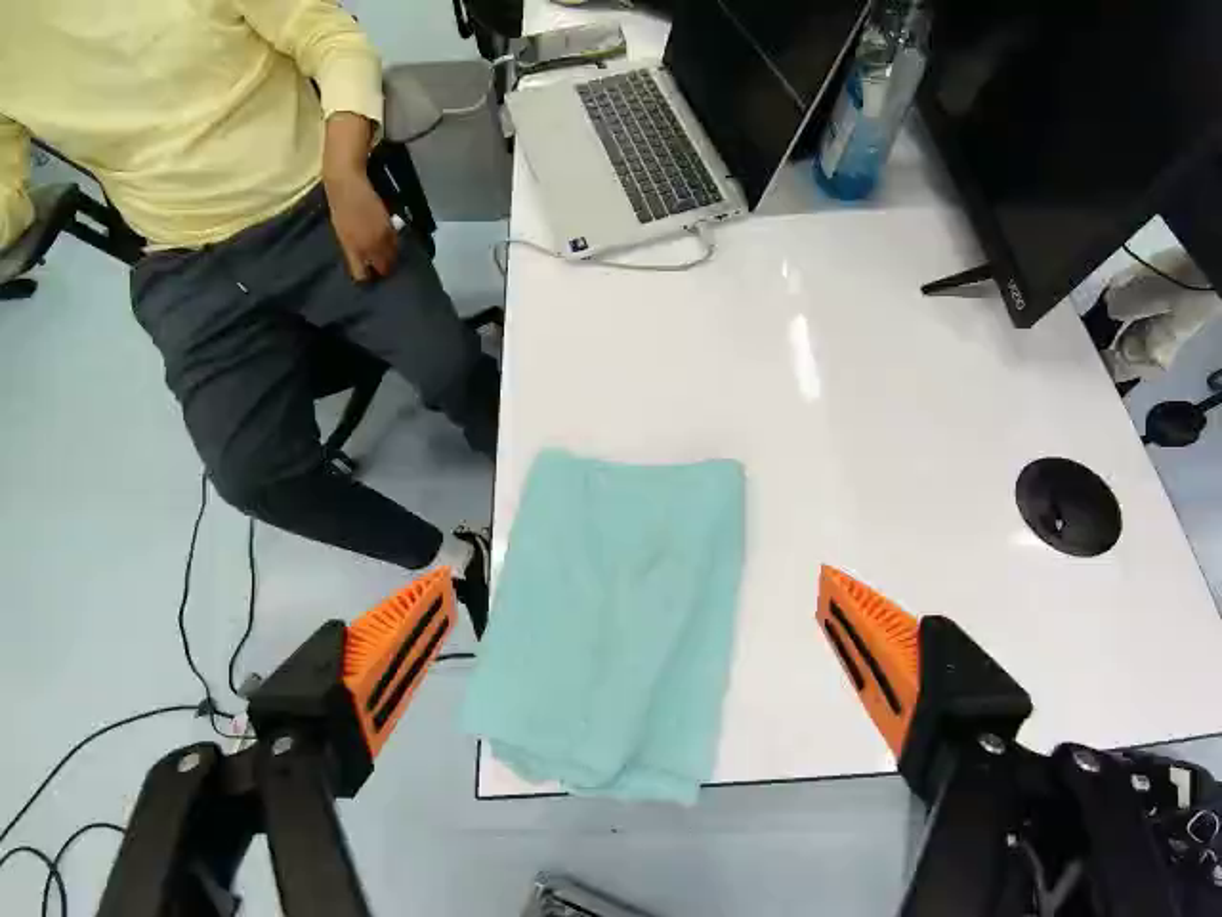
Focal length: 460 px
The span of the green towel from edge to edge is 7.3 inches.
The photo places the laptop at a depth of 21.9 inches.
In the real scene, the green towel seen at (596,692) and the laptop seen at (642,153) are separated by 23.6 inches, point to point.
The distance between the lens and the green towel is 12.7 inches.
